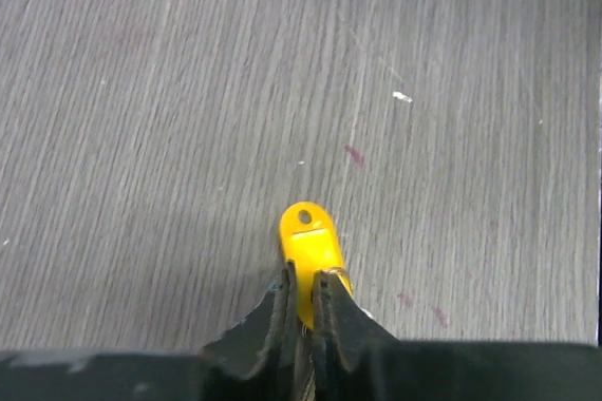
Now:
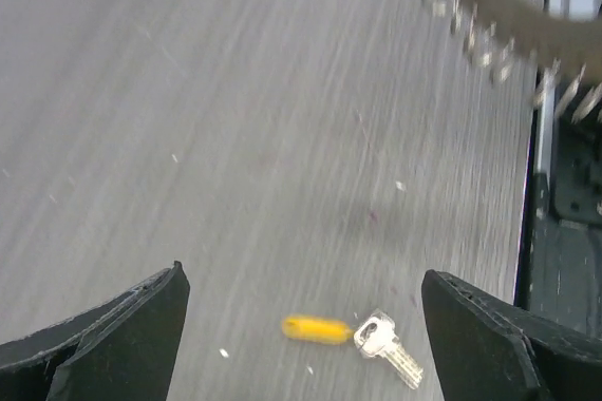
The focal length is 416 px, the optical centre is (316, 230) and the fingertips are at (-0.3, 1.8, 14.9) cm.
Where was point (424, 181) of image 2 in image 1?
[443, 86]
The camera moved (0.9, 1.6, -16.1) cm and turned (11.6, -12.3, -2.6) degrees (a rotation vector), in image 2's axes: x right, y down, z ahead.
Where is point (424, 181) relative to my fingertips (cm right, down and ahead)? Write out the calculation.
Same point in image 1: (443, 86)
Lens distortion: small
Corrected for the turn = (443, 86) rotated by (-11.6, 12.3, 2.6) degrees = (545, 175)
Parallax in x = 545 - 424 = 121 px
Pixels from centre = 545 - 316 = 229 px
Depth = (focal length × move right - pixels from centre × move ahead) / parallax = (416 × 0.9 - 229 × (-16.1)) / 121 = (374.4 - (-3686.9)) / 121 = 4061.3 / 121 = 33.6 cm
Right of the camera = (x - centre x) × depth / focal length = (424 - 316) × 33.6 / 416 = 8.7 cm
Down from the camera = (y - centre y) × depth / focal length = (181 - 230) × 33.6 / 416 = -4.0 cm
From the fingertips = (right, down, depth) - fingertips = (8.7, -4.0, 33.6) - (-0.3, 1.8, 14.9) = (9.0, -5.8, 18.7) cm
Between the fingers? no
